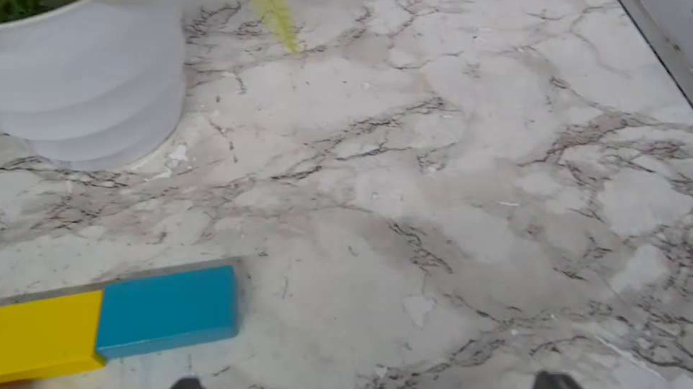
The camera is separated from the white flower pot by 8.5 in.
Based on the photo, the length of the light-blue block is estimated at 2.4 in.
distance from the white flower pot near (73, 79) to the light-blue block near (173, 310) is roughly 4.3 in
